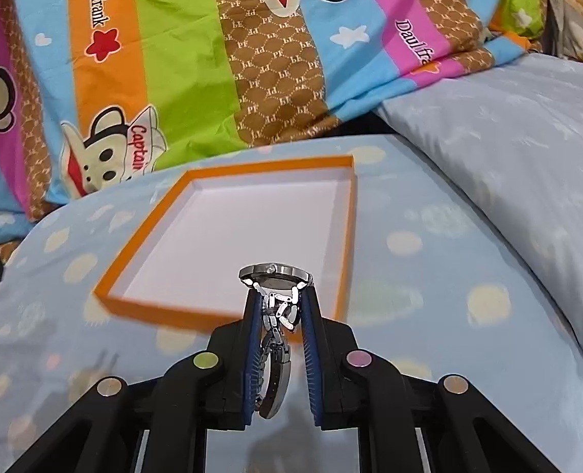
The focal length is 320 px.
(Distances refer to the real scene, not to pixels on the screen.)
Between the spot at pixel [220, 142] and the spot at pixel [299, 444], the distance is 40.4 centimeters.
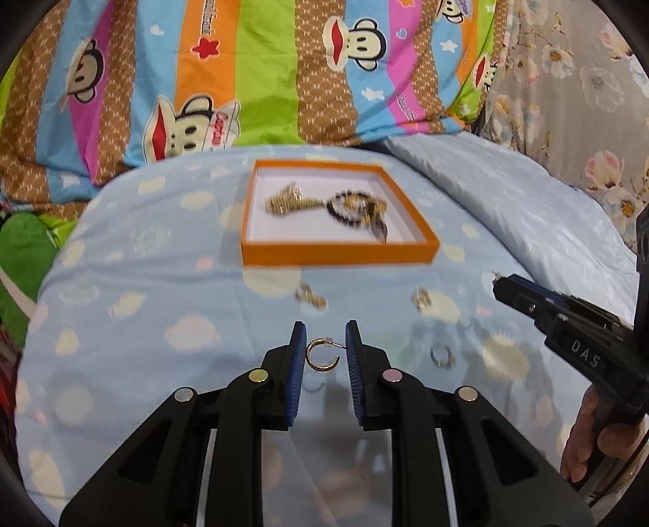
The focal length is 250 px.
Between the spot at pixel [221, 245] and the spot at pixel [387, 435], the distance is 23.7 centimeters.
